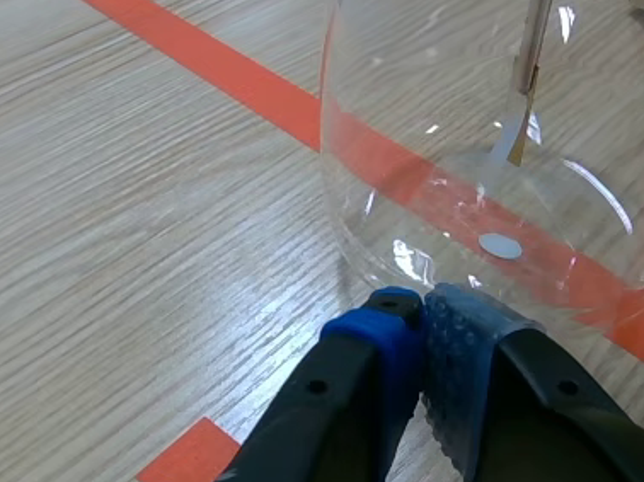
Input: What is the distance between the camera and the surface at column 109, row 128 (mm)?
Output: 232mm
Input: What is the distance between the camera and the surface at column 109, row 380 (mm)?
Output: 163mm
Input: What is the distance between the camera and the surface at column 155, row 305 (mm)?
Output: 178mm
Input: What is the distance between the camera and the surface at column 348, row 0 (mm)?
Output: 139mm
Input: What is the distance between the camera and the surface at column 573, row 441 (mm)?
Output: 75mm
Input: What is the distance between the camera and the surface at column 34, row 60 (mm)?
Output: 265mm
